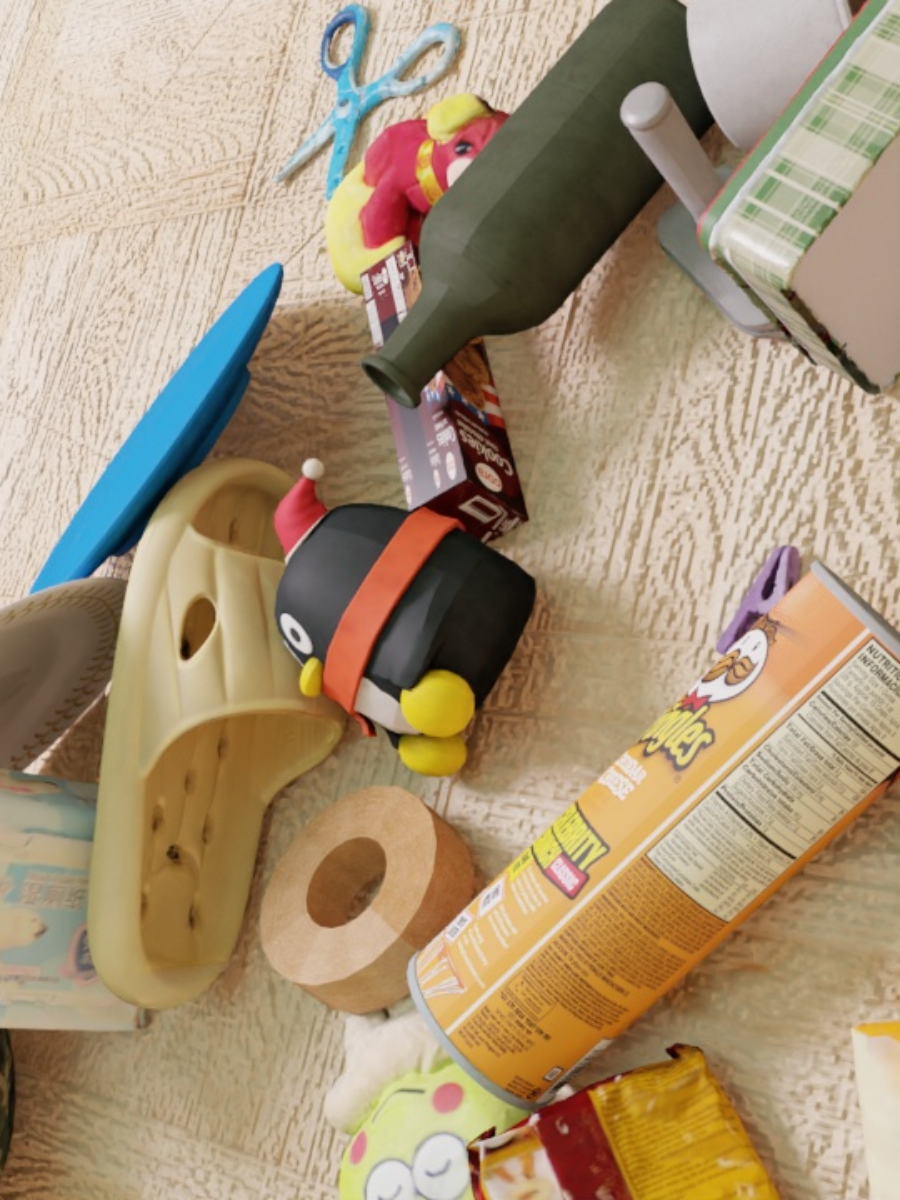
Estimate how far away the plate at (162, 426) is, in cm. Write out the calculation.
Edge pixels: (282, 263), (32, 592)
Actual span ~ 21.3 cm
Apparent span = sqrt((282 - 32)**2 + (592 - 263)**2) = 413 px
Focal length ~ 1530 px
Distance = focal length * actual span / apparent span = 1530 * 21.3 / 413 = 78.9 cm
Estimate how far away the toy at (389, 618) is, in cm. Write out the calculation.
Edge pixels: (272, 516), (525, 628)
Actual span ~ 11.9 cm
Apparent span = sqrt((525 - 272)**2 + (628 - 516)**2) = 277 px
Distance = focal length * actual span / apparent span = 1530 * 11.9 / 277 = 65.7 cm
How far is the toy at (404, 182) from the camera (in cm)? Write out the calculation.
Edge pixels: (476, 95), (338, 280)
Actual span ~ 11.7 cm
Apparent span = sqrt((476 - 338)**2 + (280 - 95)**2) = 231 px
Distance = focal length * actual span / apparent span = 1530 * 11.7 / 231 = 77.5 cm
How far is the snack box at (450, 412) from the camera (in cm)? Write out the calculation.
Edge pixels: (404, 241), (479, 539)
Actual span ~ 14.4 cm
Apparent span = sqrt((479 - 404)**2 + (539 - 241)**2) = 307 px
Distance = focal length * actual span / apparent span = 1530 * 14.4 / 307 = 71.8 cm
